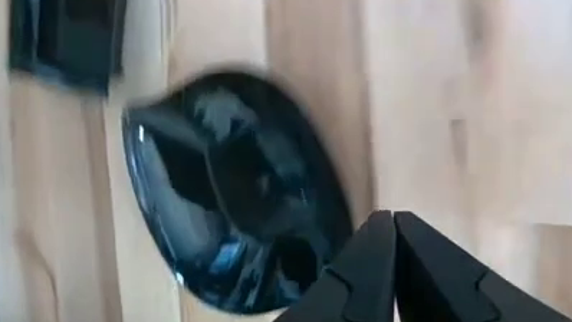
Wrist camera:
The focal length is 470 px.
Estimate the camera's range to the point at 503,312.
Looks like 5.8 cm.
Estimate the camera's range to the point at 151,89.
Looks like 23.2 cm.
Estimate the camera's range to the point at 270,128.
Looks like 17.9 cm.
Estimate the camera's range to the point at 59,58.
Looks like 23.8 cm.
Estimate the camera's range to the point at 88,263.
Looks like 26.7 cm.
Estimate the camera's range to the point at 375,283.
Looks like 6.9 cm.
